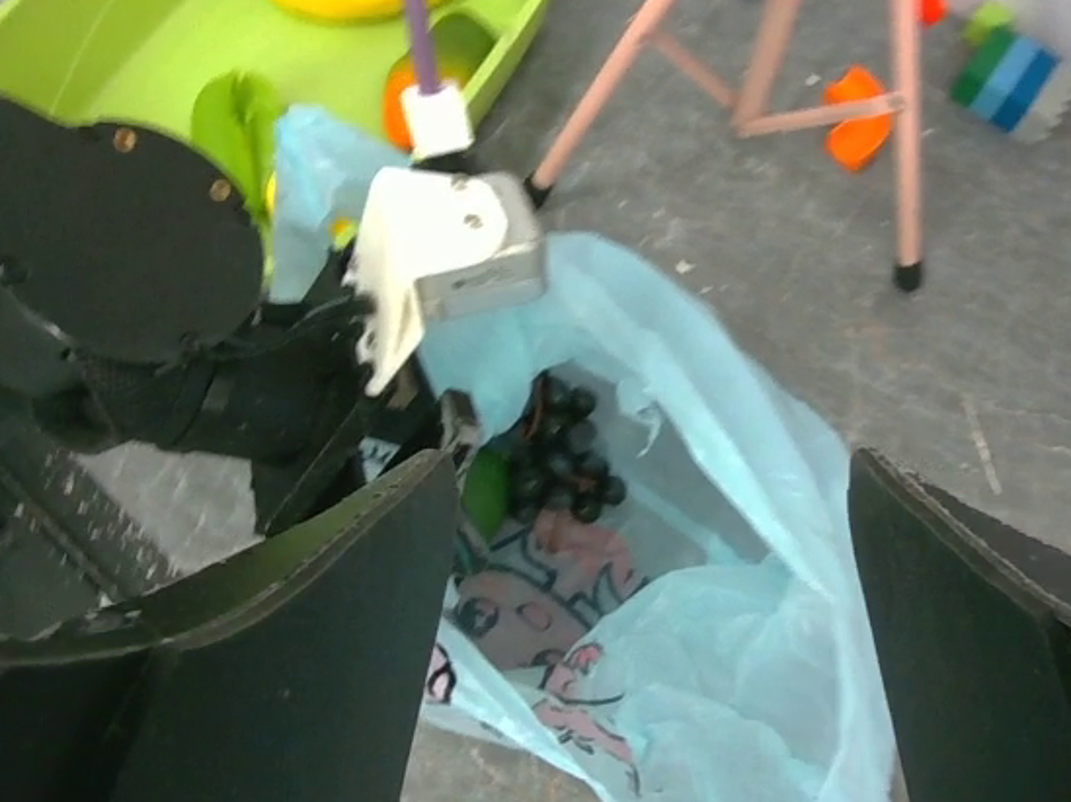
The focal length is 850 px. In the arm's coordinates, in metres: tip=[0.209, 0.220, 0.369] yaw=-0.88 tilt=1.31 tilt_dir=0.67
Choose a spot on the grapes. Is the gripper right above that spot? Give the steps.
Grapes: pixel (562, 453)
Where the gripper would land: (593, 649)
Error right in the picture ≈ -0.021 m
Error up in the picture ≈ 0.107 m
Picture right, in the arm's axes = (cos(yaw), sin(yaw)) = (cos(-0.88), sin(-0.88)) = (0.637, -0.771)
Picture up, in the arm's axes = (-sin(yaw), cos(yaw)) = (0.771, 0.637)
Move = error right × picture right + error up × picture up = -0.021 × (0.637, -0.771) + 0.107 × (0.771, 0.637) = (0.069, 0.084) m
New position = tip + move = (0.209, 0.220) + (0.069, 0.084) = (0.278, 0.304) m
Length of the move = √(0.069² + 0.084²) = 0.109 m
Lined up (within 0.02 m)? 0.109 ≥ 0.02, so no
